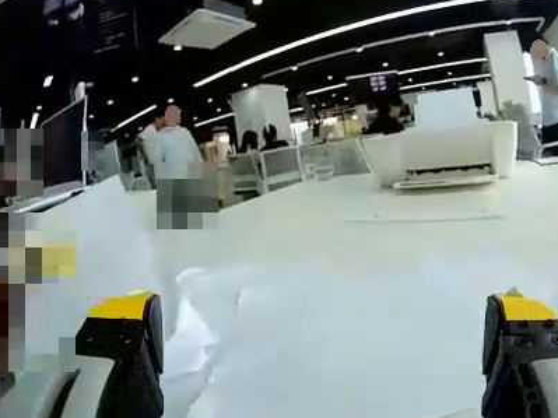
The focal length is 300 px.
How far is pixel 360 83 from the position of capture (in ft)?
9.698

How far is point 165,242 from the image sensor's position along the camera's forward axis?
62.9 centimetres

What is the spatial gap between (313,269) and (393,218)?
0.698 feet

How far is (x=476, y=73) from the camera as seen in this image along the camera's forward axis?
13.759 ft

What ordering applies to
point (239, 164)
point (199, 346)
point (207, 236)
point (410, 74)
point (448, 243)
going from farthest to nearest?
1. point (410, 74)
2. point (239, 164)
3. point (207, 236)
4. point (448, 243)
5. point (199, 346)

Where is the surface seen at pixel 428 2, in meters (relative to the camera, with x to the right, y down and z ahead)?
(1.982, -2.800, 2.907)

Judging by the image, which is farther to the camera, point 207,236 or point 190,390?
point 207,236

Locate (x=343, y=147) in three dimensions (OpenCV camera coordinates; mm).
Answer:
(262, -251, 1171)

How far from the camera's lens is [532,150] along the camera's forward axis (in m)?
1.687

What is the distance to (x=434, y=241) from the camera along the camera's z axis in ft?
1.199

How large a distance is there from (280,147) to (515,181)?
2677 millimetres

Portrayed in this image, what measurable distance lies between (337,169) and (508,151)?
0.732 metres

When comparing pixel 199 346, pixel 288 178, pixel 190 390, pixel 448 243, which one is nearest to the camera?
pixel 190 390

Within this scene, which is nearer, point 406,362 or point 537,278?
point 406,362

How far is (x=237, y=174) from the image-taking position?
3833 millimetres

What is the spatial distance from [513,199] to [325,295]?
1.367ft

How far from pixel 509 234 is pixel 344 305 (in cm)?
25.2

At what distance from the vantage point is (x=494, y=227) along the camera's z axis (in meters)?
0.344

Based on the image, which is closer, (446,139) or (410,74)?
(446,139)

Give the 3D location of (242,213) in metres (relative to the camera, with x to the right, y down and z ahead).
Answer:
(-0.100, 0.013, 0.812)

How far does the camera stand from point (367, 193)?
0.752m

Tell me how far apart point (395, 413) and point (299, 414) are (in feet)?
0.185

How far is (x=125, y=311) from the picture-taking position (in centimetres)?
9.6
